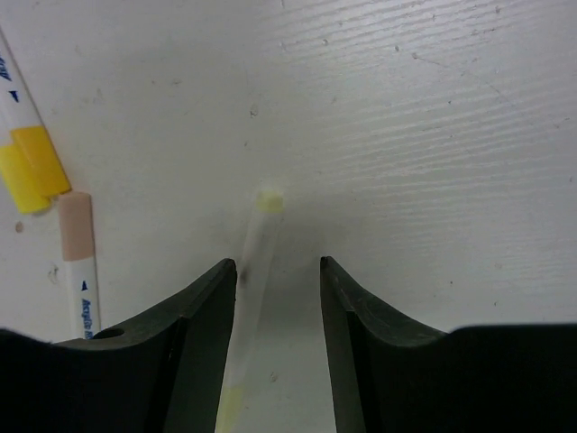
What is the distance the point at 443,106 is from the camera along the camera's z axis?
136 mm

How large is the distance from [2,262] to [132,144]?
0.094m

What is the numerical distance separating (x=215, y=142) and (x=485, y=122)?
0.351 feet

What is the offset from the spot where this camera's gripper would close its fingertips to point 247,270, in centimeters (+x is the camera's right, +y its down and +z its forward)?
(-1.4, 0.4, 1.2)

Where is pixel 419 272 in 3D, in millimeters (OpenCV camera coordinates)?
(55, 23, 152)

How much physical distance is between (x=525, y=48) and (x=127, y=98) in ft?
0.512

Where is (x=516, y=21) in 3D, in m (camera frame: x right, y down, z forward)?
(0.081, -0.071, 0.127)

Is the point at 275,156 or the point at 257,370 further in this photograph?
the point at 257,370

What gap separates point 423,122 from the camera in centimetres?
13.8

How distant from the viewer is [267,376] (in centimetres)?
17.2

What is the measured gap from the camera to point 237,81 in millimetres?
143

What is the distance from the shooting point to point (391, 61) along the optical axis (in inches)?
5.30

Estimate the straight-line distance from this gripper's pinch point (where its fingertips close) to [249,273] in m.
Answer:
0.019

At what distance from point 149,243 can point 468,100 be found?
5.78 inches

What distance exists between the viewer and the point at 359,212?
0.490ft

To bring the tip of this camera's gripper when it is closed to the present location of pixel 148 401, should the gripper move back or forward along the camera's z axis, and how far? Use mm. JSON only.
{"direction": "back", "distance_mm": 89}

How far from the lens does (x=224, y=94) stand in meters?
0.144

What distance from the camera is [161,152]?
153mm

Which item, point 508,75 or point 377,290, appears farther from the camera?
point 377,290

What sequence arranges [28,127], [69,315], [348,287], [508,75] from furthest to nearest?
[69,315], [28,127], [508,75], [348,287]

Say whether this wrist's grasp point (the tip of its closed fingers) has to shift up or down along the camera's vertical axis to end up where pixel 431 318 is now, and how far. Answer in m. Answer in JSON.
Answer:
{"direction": "down", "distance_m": 0.025}

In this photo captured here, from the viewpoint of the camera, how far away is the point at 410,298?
155 mm

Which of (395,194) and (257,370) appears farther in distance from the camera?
(257,370)

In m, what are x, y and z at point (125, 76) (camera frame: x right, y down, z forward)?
(-0.068, -0.059, 0.147)

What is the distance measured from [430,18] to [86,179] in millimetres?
157

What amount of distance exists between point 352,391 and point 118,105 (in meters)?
0.143

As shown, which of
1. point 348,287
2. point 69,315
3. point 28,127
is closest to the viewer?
point 348,287
